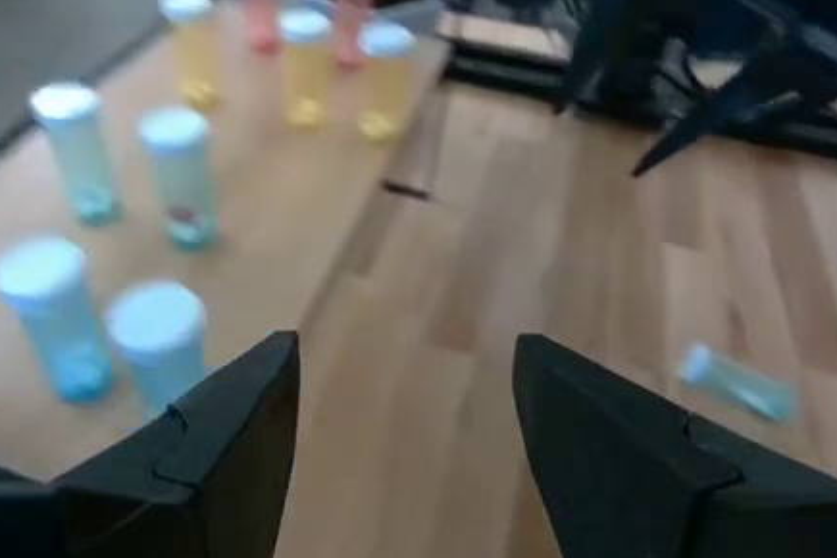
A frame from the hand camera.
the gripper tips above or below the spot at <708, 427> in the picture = above
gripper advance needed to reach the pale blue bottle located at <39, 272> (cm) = 8.2
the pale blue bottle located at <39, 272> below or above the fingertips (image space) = above
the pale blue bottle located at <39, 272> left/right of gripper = left
